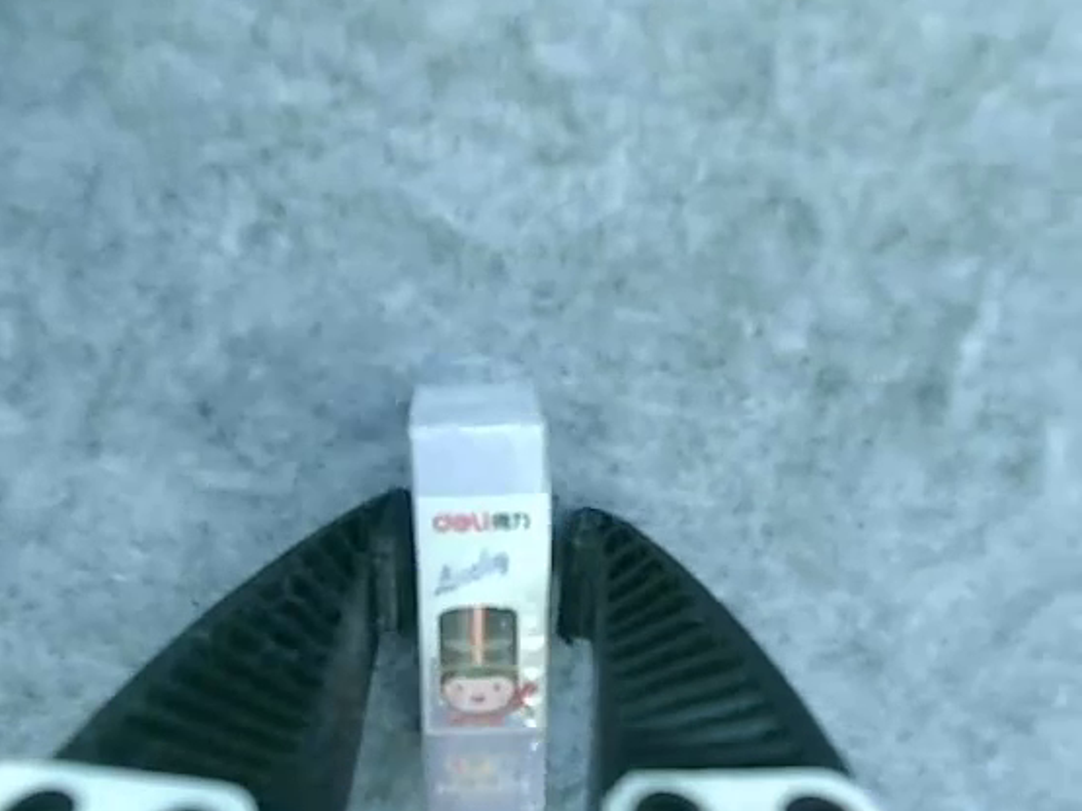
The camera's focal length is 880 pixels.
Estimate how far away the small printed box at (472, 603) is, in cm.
10.2
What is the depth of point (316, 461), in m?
0.113
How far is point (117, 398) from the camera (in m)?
0.112
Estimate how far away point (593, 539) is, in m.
0.109
